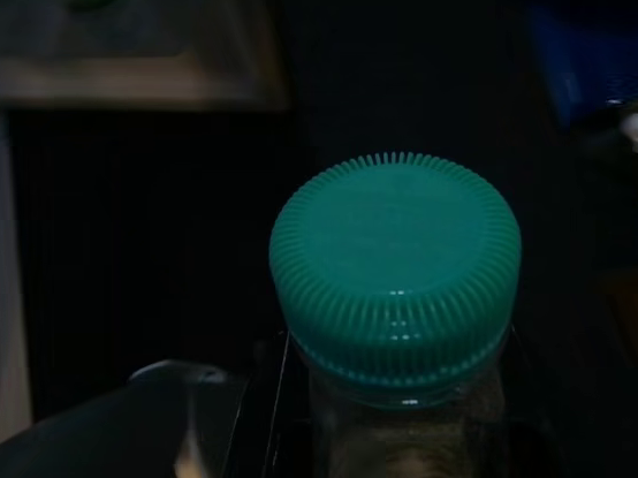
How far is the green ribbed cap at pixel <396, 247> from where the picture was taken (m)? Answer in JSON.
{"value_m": 0.064}

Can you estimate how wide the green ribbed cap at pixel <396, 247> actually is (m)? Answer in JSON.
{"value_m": 0.035}

